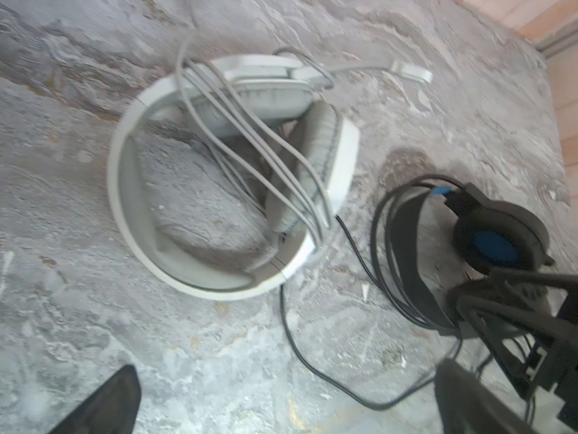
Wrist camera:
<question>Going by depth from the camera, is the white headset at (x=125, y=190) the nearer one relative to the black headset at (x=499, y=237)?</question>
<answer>Yes</answer>
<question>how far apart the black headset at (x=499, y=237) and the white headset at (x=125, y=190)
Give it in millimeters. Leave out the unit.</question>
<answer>410</answer>
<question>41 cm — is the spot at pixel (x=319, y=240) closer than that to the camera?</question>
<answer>Yes</answer>
